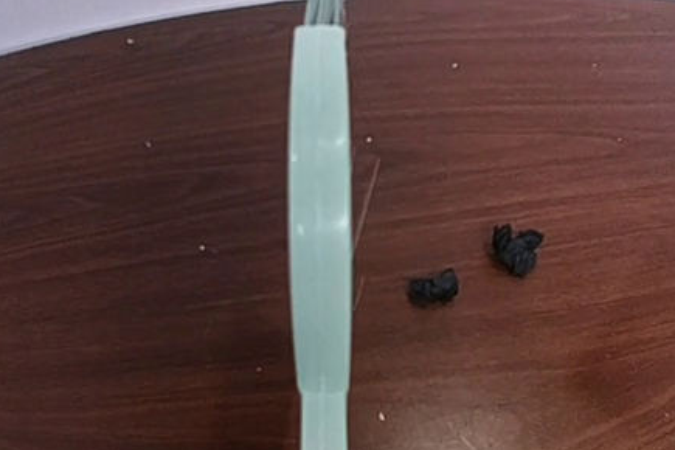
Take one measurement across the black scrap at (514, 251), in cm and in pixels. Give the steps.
True span ≈ 2.5 cm
Edge pixels: (510, 272), (519, 232)
Span in pixels = √((519 - 510)² + (272 - 232)²) = 41 px
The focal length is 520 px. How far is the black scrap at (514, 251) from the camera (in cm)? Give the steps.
Distance = focal length · true span / span in pixels = 520 · 2.5 / 41 = 31.7 cm
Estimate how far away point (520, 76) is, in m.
0.422
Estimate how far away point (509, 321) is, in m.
0.290
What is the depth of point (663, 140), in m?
0.377
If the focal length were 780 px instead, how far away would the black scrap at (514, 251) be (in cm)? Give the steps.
Distance = focal length · true span / span in pixels = 780 · 2.5 / 41 = 47.6 cm
